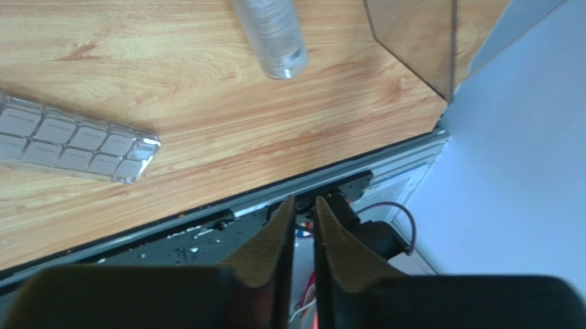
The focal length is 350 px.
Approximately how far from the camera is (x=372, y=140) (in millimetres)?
517

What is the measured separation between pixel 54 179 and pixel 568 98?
63.1 cm

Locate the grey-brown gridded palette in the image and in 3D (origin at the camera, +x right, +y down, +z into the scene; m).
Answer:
(57, 135), at (-0.161, -0.020, 0.241)

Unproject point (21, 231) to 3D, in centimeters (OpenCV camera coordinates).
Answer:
(-22.8, 5.6, 29.8)

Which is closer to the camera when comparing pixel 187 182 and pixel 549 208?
pixel 187 182

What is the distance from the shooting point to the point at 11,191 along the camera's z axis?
26.7 cm

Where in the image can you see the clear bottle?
(269,15)

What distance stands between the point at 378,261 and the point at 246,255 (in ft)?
0.104

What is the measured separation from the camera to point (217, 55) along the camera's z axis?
27.7 cm

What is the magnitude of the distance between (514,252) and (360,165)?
1.133ft

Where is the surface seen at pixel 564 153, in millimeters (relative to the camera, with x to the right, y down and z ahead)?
(415, -17, 506)

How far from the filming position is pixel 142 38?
237 mm

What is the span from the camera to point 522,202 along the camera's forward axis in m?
0.582

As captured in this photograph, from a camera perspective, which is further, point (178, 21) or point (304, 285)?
point (304, 285)

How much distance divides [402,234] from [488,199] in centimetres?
24.1

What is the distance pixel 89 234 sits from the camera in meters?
0.343

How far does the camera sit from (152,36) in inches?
9.43

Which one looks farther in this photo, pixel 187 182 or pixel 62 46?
pixel 187 182

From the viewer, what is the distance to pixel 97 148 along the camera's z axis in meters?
0.267
